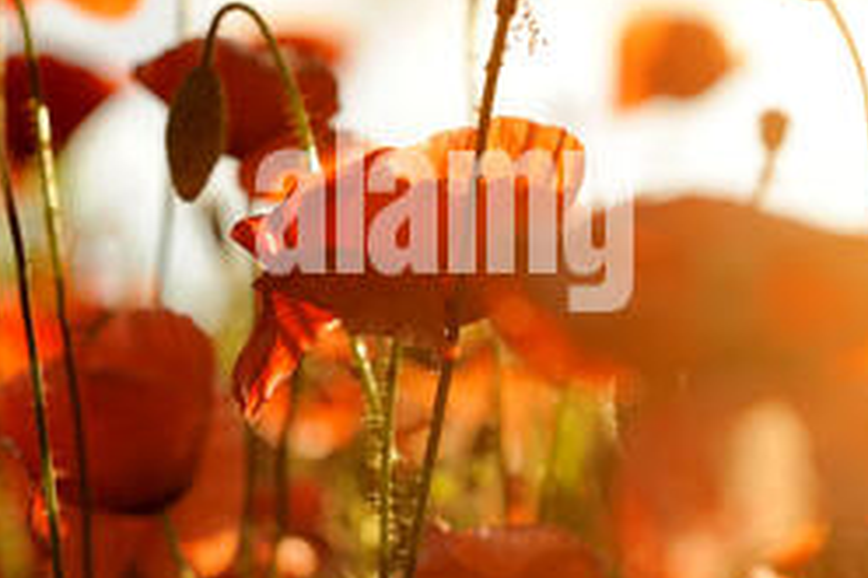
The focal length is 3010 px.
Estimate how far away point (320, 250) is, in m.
0.461
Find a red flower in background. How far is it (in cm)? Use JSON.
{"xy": [362, 271], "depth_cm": 46.6}
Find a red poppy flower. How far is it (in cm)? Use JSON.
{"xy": [733, 303], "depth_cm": 40.6}
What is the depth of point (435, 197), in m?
0.458
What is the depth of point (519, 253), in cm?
45.5
